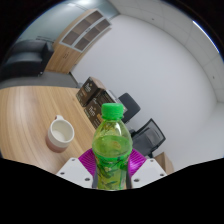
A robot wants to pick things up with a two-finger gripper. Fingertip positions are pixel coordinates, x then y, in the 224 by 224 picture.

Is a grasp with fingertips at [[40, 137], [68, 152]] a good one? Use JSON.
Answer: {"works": false, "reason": "slips"}

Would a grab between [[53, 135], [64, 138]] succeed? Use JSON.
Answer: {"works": false, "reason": "too_narrow"}

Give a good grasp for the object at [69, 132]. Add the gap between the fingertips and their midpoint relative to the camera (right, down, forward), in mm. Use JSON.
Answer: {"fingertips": [[48, 125], [72, 142]], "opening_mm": 90, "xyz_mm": [-152, 67, 215]}

